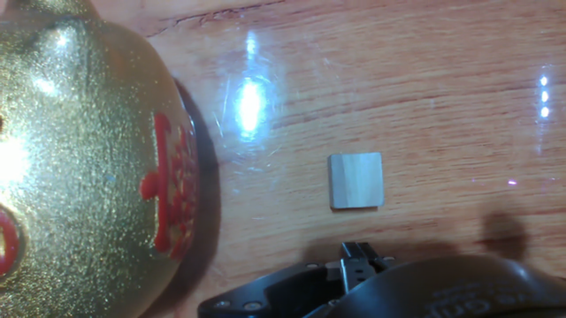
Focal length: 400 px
1. The pig near (x=88, y=149) is fixed in place; which horizontal direction should the cube near (x=356, y=180) be shifted to reach it?
A) left
B) right
A) left
2. Is the measured width of the cube near (x=356, y=180) below 0.5 inches?
A) No
B) Yes
A) No
3. does moving the cube near (x=356, y=180) to the pig near (x=88, y=149) mean bringing it closer to the camera or farther from the camera?
A) farther
B) closer
B) closer
